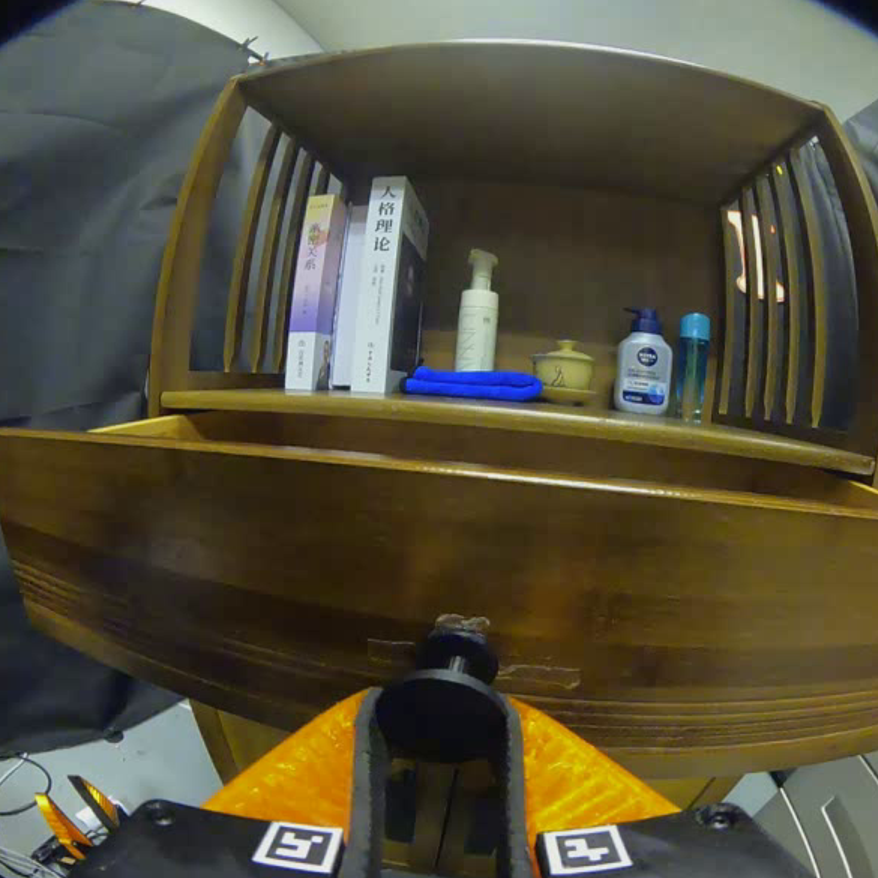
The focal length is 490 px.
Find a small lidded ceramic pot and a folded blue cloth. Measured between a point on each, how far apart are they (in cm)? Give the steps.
Small lidded ceramic pot: at (565, 368), depth ≈ 52.6 cm
Folded blue cloth: at (475, 383), depth ≈ 47.9 cm
Gap in the image plane ≈ 11.0 cm
Depth gap = 52.6 - 47.9 = 4.7 cm
Straight-line distance = √(gap in the image plane² + depth gap²) = √(11.0² + 4.7²) = 12.0 cm
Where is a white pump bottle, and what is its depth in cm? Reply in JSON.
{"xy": [478, 314], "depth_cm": 51.5}
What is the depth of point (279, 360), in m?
0.495
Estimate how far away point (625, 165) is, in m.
0.452
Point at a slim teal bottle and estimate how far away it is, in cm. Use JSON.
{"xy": [694, 363], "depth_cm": 50.1}
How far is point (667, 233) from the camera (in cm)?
53.9
